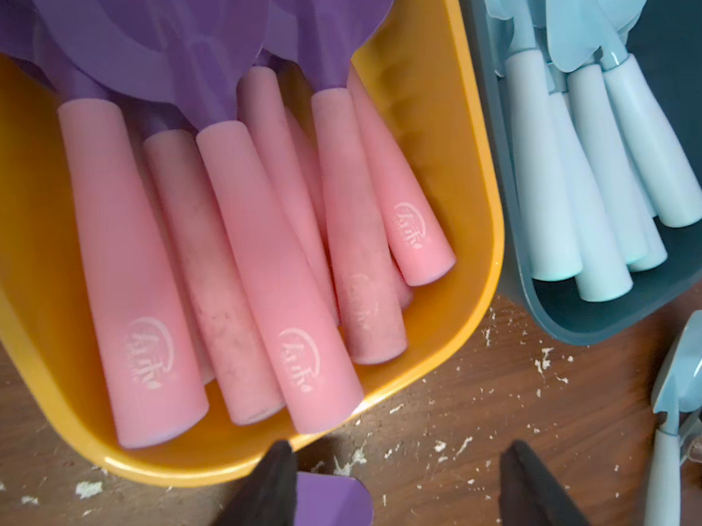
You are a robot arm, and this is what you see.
(1) Pushing the pink handle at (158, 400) leftward: does that bring it nearer the image centre?
Solution: No.
(2) If this photo were placed immediately to the right of another photo, would the pink handle be closer to the join than to this photo's outer edge?
Solution: Yes.
